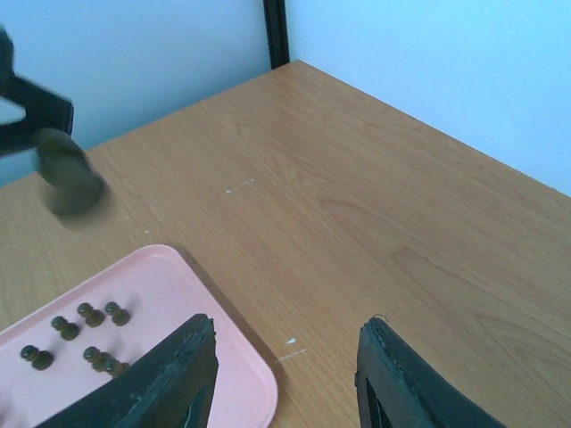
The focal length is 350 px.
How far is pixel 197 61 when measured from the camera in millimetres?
602

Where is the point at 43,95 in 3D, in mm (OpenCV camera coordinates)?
(-90, -43, 128)

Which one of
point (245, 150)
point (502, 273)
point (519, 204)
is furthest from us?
point (245, 150)

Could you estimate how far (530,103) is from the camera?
37.0cm

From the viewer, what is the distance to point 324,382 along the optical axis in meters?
0.28

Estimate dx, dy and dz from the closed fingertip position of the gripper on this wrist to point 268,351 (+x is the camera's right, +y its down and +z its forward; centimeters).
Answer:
(-1.7, 8.6, 20.6)

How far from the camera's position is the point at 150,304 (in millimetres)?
338

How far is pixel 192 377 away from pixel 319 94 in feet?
1.81

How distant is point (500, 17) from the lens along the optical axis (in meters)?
0.35

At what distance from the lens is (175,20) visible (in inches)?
21.38

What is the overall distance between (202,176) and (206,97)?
25.7cm

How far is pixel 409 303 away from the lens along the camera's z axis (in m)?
0.32

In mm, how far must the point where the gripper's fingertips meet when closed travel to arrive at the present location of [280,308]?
238

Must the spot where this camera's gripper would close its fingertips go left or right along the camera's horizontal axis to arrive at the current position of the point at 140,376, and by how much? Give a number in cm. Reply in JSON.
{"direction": "left", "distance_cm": 2.5}

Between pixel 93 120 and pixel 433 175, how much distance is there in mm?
515

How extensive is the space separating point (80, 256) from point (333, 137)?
349mm

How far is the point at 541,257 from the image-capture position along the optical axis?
0.34 metres

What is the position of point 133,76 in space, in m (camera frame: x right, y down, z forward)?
(-0.244, -0.219, 0.553)

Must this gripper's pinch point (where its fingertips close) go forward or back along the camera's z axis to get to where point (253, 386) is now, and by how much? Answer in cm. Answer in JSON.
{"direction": "forward", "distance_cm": 18.4}

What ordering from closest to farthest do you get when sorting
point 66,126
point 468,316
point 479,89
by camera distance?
point 66,126 < point 468,316 < point 479,89

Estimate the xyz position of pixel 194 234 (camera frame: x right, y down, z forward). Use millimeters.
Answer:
(-103, 23, 395)

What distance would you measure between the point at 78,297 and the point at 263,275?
0.612 ft

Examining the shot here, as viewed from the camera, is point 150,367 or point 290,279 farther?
point 290,279

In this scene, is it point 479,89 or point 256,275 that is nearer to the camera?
point 256,275

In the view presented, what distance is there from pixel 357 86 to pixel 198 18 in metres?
0.28

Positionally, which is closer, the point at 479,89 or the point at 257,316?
the point at 257,316

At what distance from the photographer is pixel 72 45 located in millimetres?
483
